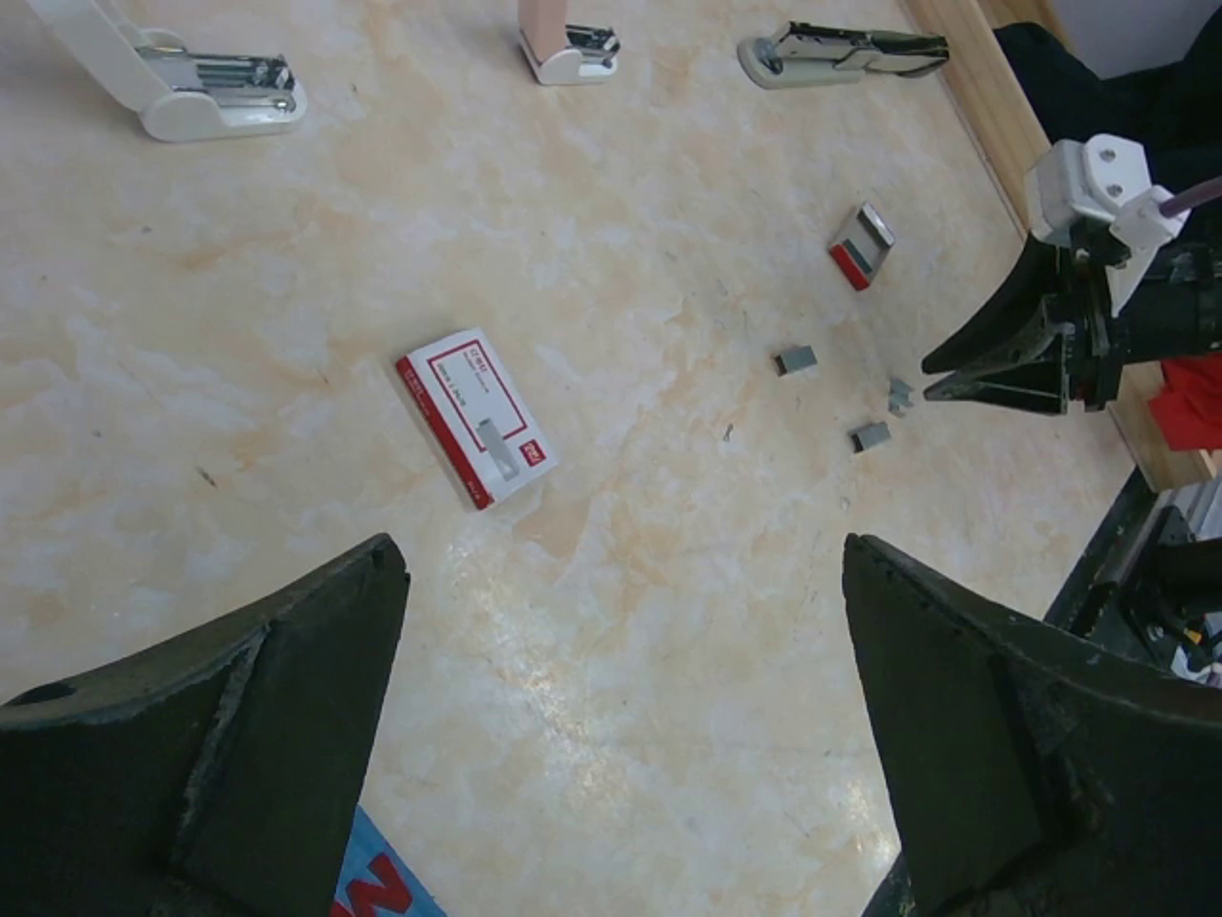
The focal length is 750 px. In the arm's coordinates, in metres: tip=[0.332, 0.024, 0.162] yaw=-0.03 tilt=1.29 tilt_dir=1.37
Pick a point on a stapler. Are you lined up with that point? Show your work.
Stapler: at (188, 96)
Spot straight below the gripper: (412, 643)
Error right in the picture ≈ -0.109 m
Error up in the picture ≈ 0.175 m
Picture right, in the arm's axes = (cos(yaw), sin(yaw)) = (cos(-0.03), sin(-0.03)) = (1.000, -0.030)
Picture up, in the arm's axes = (-sin(yaw), cos(yaw)) = (0.030, 1.000)
Move = error right × picture right + error up × picture up = -0.109 × (1.000, -0.030) + 0.175 × (0.030, 1.000) = (-0.104, 0.178) m
Target = tip + move = (0.332, 0.024) + (-0.104, 0.178) = (0.228, 0.202) m
Distance to move = √((-0.104)² + 0.178²) = 0.206 m
Lined up (within 0.02 m)? 0.206 ≥ 0.02, so no
